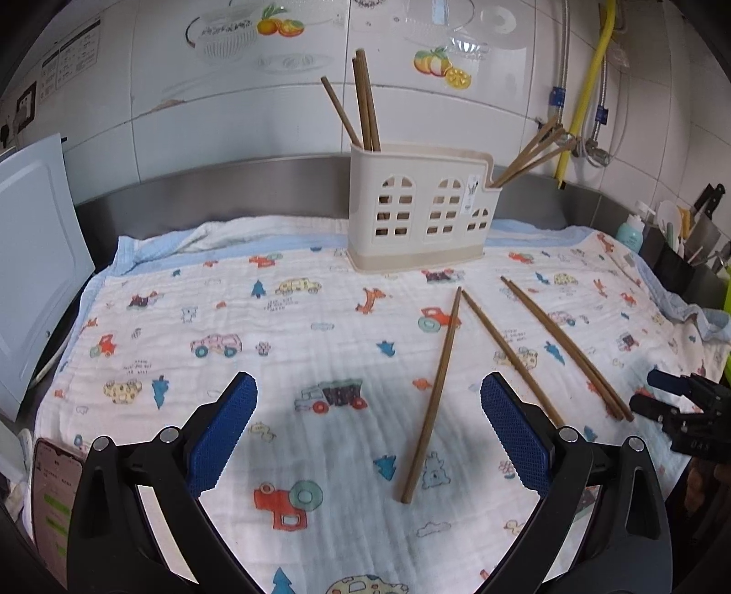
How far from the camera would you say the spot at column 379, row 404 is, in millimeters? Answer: Its depth is about 201 millimeters.
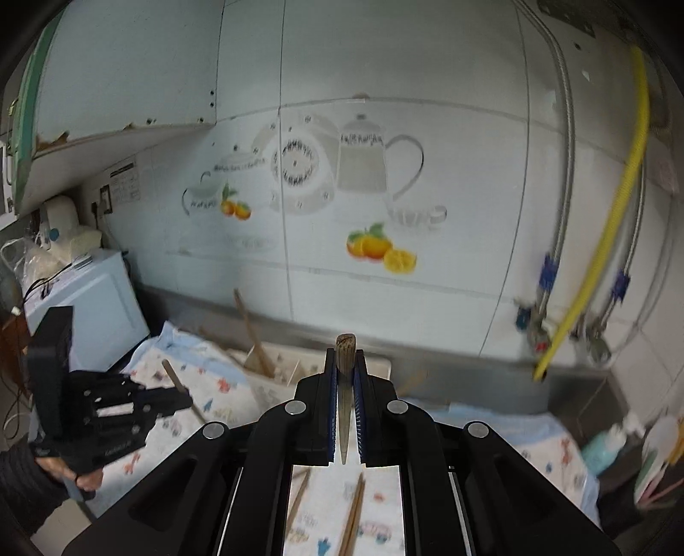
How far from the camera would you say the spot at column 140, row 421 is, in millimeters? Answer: Its depth is about 148 millimeters.
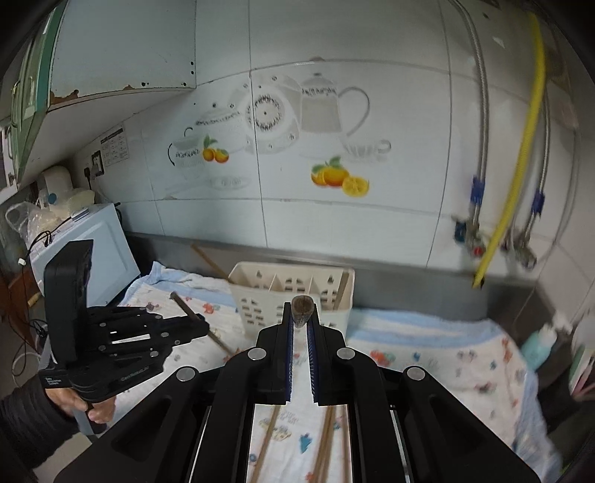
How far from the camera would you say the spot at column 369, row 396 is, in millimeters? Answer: Its depth is about 57 millimeters.
